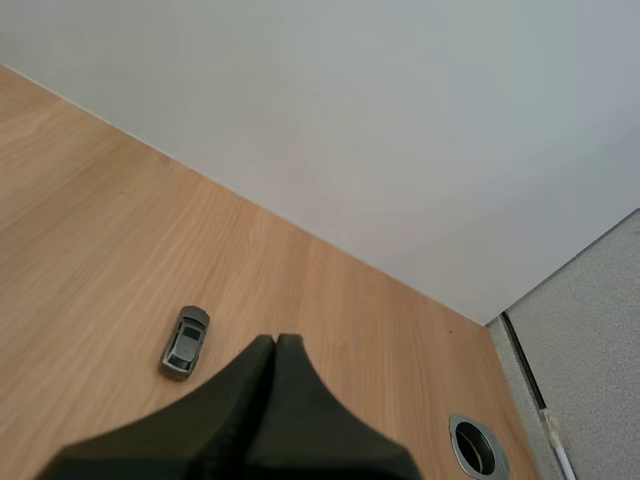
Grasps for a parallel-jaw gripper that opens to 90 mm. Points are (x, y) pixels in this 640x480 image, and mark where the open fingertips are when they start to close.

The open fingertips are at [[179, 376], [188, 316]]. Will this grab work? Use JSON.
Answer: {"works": false, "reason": "too_narrow"}

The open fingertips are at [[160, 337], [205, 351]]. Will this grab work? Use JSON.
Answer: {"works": true}

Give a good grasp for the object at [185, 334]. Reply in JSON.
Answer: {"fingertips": [[156, 332], [211, 352]]}

